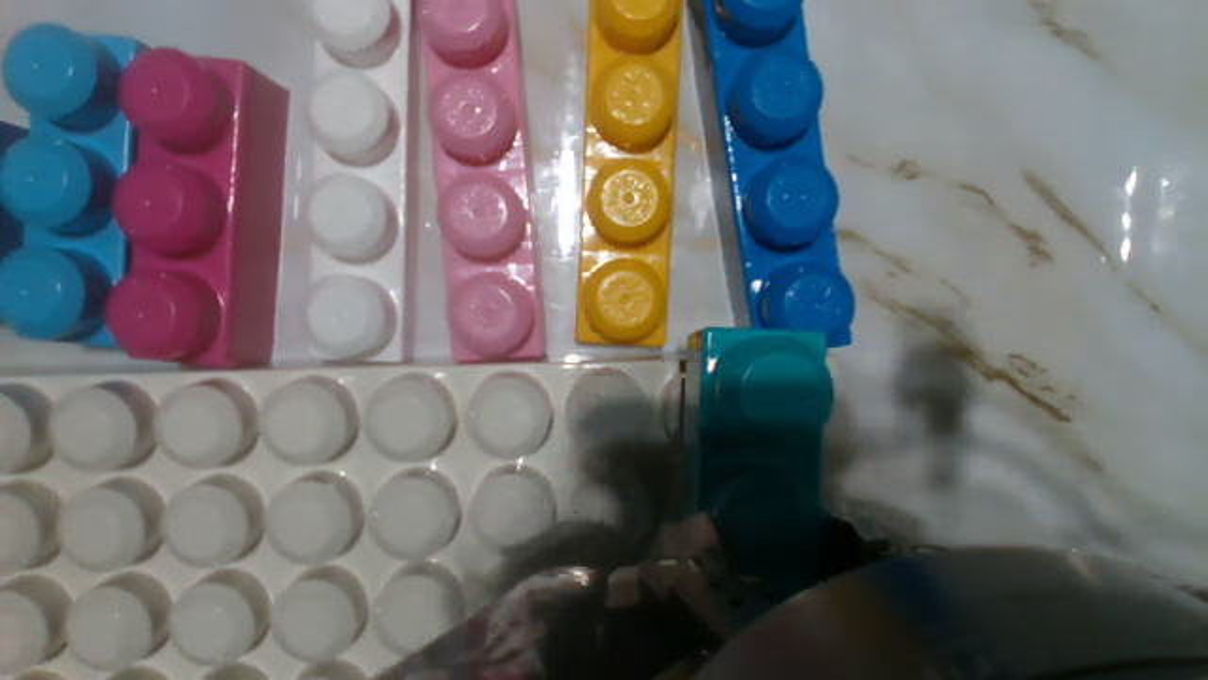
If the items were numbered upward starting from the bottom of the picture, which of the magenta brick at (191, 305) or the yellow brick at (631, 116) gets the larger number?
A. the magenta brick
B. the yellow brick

B

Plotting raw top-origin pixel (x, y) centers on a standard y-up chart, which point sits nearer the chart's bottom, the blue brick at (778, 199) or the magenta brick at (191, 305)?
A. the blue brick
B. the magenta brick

A

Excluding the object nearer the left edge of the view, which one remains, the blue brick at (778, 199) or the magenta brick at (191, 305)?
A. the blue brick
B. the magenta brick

A

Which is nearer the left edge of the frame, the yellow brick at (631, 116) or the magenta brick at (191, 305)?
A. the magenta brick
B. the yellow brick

A

